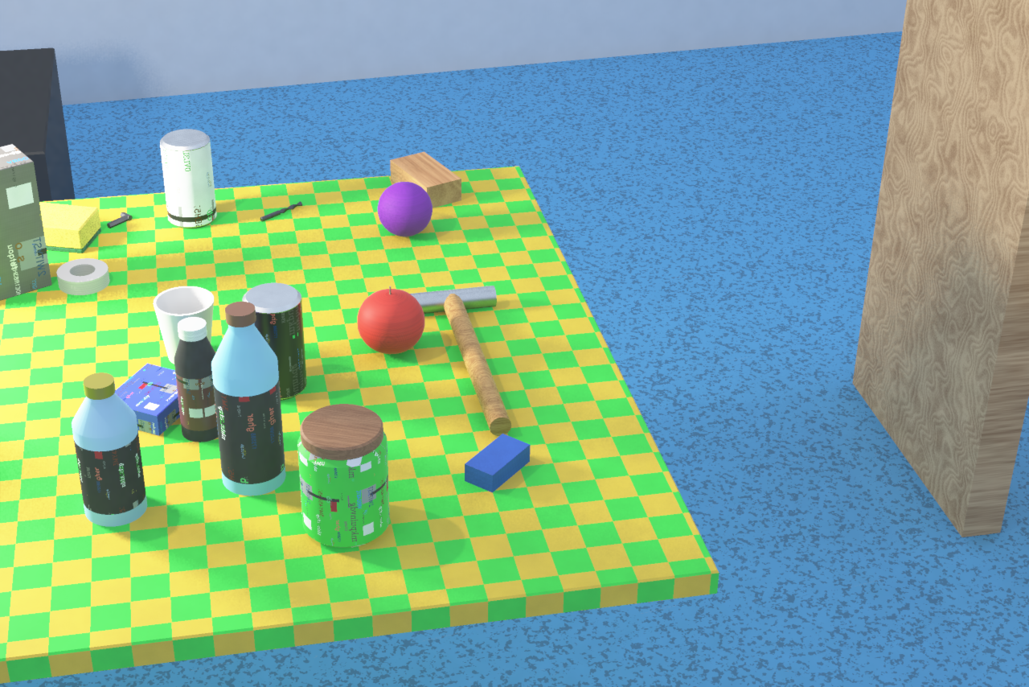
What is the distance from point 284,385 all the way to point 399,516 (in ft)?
0.84

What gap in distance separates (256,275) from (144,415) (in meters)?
0.37

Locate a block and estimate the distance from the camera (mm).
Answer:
[497, 462], 1740 mm

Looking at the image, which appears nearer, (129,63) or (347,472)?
(347,472)

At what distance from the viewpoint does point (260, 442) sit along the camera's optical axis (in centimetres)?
169.1

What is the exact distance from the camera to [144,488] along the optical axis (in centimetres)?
168.8

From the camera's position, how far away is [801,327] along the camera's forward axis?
12.022 ft

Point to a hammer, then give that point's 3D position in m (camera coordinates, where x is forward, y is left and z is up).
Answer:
(471, 345), at (1.940, 0.051, -0.002)

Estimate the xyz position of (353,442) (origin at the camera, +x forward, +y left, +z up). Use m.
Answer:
(1.593, 0.156, -0.096)

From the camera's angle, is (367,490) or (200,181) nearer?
(367,490)

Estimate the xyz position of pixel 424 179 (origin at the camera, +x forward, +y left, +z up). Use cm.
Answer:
(230.7, 12.7, 23.0)

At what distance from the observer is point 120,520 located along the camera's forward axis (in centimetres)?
167.2

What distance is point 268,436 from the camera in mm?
1694

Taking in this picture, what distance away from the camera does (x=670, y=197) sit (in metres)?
4.22

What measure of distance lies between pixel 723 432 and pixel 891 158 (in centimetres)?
63.0

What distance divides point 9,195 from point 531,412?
70.5cm

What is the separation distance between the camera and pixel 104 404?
161.9 centimetres

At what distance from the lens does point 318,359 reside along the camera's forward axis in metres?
1.96

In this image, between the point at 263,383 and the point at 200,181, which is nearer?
the point at 263,383
